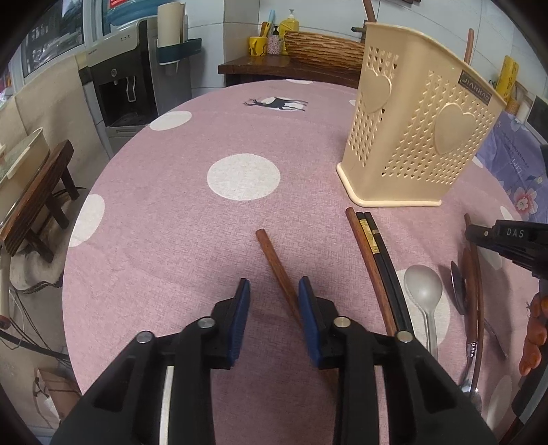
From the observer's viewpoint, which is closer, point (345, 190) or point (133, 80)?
point (345, 190)

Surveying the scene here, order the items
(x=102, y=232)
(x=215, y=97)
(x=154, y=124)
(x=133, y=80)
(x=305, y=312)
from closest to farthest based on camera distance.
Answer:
(x=305, y=312)
(x=102, y=232)
(x=154, y=124)
(x=215, y=97)
(x=133, y=80)

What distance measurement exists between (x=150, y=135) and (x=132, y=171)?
8.6 cm

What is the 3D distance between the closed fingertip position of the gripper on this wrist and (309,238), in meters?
0.05

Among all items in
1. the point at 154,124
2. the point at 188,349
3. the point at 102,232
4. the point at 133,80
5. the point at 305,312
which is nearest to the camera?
the point at 188,349

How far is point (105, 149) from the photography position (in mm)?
674

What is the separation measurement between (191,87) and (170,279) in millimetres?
928

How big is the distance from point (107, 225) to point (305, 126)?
0.875 feet

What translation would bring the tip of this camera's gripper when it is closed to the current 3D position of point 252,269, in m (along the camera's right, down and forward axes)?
(-0.015, -0.008, 0.009)

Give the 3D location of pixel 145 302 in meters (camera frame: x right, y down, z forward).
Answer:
(-0.088, 0.049, 0.117)

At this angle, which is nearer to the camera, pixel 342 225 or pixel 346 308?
pixel 346 308

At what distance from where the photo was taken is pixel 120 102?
20.99 inches

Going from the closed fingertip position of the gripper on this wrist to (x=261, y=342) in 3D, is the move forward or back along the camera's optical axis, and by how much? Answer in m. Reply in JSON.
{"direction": "back", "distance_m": 0.019}

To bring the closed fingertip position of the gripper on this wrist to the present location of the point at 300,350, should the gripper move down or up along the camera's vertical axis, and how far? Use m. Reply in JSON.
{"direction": "down", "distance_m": 0.037}

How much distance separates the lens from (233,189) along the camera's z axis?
0.595 ft

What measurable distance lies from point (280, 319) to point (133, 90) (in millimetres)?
827

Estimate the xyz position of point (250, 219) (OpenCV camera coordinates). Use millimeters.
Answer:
(-19, -8, 163)

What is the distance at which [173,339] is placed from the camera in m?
0.07

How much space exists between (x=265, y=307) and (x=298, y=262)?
0.04m

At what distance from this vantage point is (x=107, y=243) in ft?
0.46

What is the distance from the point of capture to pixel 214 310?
0.09m

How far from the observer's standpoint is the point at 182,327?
0.366ft

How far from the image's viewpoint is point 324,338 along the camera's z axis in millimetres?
69

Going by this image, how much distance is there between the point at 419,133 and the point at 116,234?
0.26 m

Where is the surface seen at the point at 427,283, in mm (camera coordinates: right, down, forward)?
(125, 44, 135)

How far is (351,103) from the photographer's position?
355mm

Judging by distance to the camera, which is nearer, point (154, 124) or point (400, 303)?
point (400, 303)
